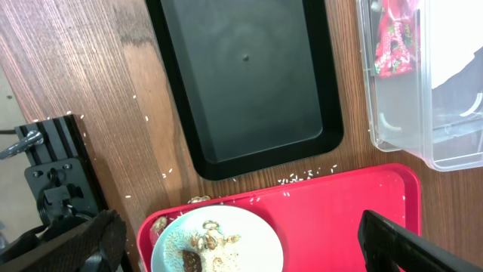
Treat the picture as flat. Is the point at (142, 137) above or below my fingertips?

The point at (142, 137) appears above the fingertips in the picture.

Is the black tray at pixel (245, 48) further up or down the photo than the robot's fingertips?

The black tray at pixel (245, 48) is further up in the photo.

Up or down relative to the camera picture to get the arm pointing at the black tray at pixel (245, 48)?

It has to go up to point at the black tray at pixel (245, 48).

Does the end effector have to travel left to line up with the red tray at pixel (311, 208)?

No.

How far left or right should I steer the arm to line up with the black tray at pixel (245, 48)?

It's 0.4 centimeters right.

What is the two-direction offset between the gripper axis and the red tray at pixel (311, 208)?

To center the red tray at pixel (311, 208) on the tool axis, the gripper moves 10.1 centimeters right and 18.2 centimeters down.

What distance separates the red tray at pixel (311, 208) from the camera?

36.1 centimeters.

